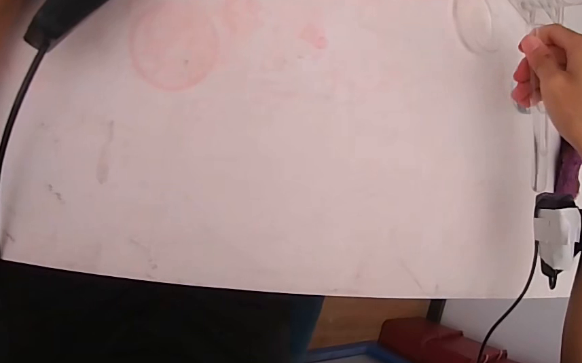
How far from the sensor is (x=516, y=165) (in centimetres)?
41.9

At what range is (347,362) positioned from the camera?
1208mm

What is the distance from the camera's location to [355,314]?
1.383m

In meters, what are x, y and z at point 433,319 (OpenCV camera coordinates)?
(0.593, 0.578, 1.615)

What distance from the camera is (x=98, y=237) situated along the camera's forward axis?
0.199 metres

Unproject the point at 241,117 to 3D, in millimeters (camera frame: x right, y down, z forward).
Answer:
(-29, -37, 238)

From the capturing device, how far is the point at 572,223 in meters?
0.280

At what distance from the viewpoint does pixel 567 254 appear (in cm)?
28.3

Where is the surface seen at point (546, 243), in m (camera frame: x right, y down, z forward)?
(0.214, 0.050, 0.301)

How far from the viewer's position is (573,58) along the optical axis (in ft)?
0.824

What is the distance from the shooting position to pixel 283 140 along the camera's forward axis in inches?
10.04

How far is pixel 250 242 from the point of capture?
25.0 cm
